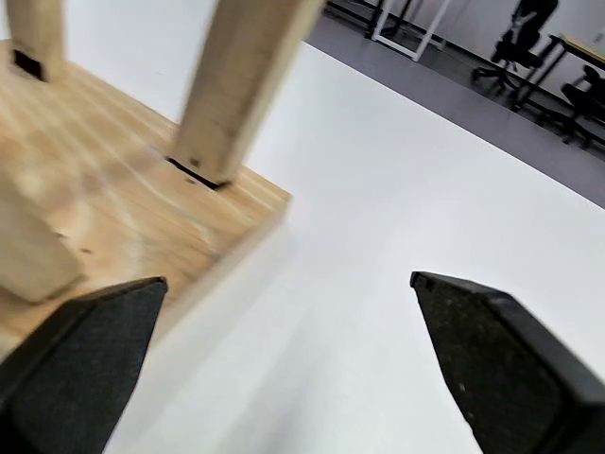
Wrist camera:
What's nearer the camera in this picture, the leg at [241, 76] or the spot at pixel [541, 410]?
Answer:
The spot at pixel [541, 410].
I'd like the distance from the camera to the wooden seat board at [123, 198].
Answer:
0.156 meters.
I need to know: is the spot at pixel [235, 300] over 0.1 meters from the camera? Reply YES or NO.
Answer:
YES.
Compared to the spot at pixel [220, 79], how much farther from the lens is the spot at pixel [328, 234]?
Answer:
0.058 meters.
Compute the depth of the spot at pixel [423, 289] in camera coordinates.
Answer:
0.093 meters.
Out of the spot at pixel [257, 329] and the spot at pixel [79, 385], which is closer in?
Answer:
The spot at pixel [79, 385].
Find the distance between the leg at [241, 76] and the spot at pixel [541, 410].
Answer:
0.159 meters.
